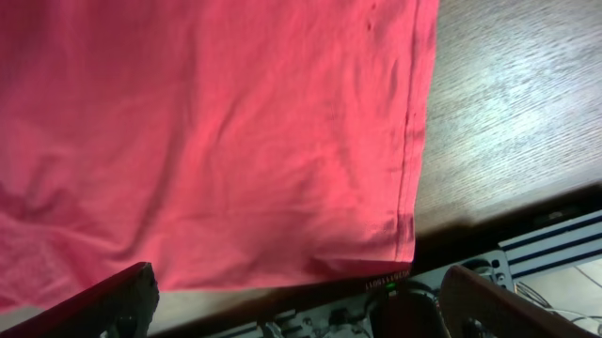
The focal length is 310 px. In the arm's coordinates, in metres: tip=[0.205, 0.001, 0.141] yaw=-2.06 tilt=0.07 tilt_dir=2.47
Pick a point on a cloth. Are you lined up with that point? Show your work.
Cloth: pixel (212, 120)
Going straight down, the gripper lands at: (302, 117)
Error right in the image: about -0.069 m
Error up in the image: about -0.003 m
Image right, in the arm's axes = (cos(yaw), sin(yaw)) = (cos(-2.06), sin(-2.06)) = (-0.470, -0.883)
Image up, in the arm's axes = (-sin(yaw), cos(yaw)) = (0.883, -0.470)
Move = error right * image right + error up * image up = -0.069 * (-0.470, -0.883) + (-0.003) * (0.883, -0.470) = (0.030, 0.062) m
Goal = tip + move = (0.205, 0.001) + (0.030, 0.062) = (0.235, 0.063) m
Distance to move = sqrt(0.030^2 + 0.062^2) = 0.069 m
Lined up (within 0.02 m)? 0.069 >= 0.02, so no
